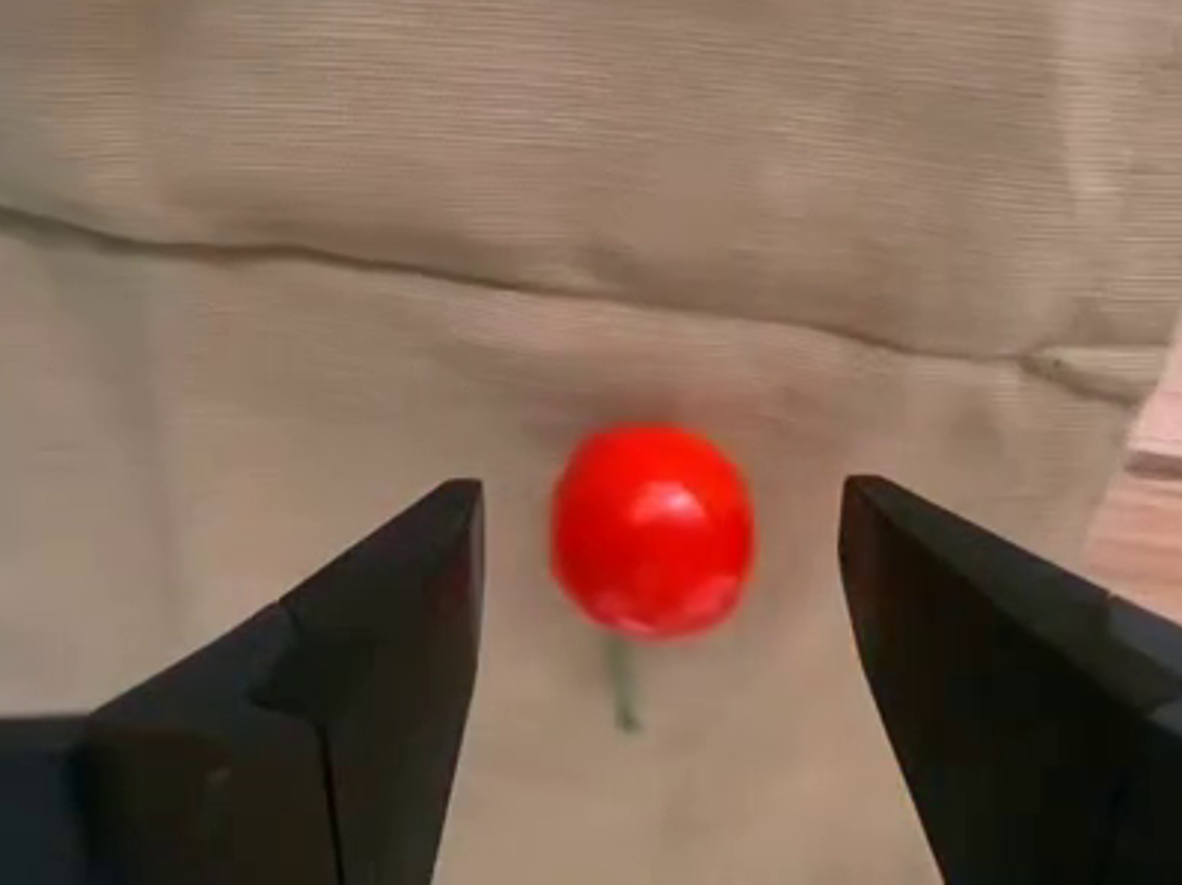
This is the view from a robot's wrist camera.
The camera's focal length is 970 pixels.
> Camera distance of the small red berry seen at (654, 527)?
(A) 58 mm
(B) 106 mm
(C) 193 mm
(B) 106 mm
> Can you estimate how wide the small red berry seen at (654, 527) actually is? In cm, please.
2.3 cm
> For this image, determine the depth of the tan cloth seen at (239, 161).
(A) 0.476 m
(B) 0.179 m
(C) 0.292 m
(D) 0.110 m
(D) 0.110 m
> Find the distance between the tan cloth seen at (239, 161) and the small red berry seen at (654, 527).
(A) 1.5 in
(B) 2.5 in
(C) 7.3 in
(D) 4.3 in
(B) 2.5 in
